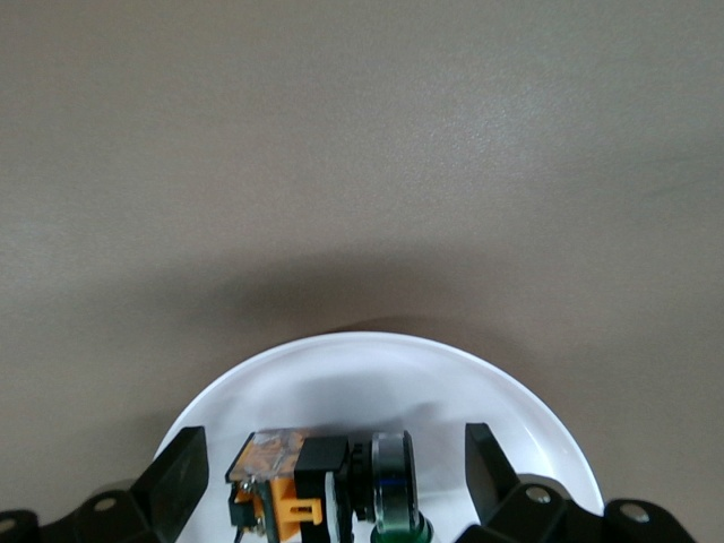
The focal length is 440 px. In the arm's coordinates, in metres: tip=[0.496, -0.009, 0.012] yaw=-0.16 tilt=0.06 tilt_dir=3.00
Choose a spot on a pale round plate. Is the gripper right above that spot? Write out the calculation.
Pale round plate: at (355, 384)
Where the gripper would land: (340, 414)
Gap right in the image ≈ 0.007 m
Gap up in the image ≈ 0.013 m
Image right, in the arm's axes = (cos(yaw), sin(yaw)) = (cos(-0.16), sin(-0.16)) = (0.987, -0.159)
Image up, in the arm's axes = (-sin(yaw), cos(yaw)) = (0.159, 0.987)
Move = gap right × image right + gap up × image up = 0.007 × (0.987, -0.159) + 0.013 × (0.159, 0.987) = (0.009, 0.012) m
Goal = tip + move = (0.496, -0.009) + (0.009, 0.012) = (0.505, 0.003) m
Distance to move = √(0.009² + 0.012²) = 0.015 m
Lined up (within 0.02 m)? 0.015 < 0.02, so yes
